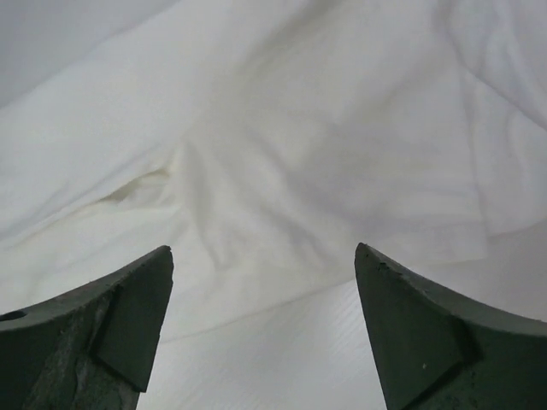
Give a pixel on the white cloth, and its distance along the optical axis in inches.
(282, 154), 10 inches
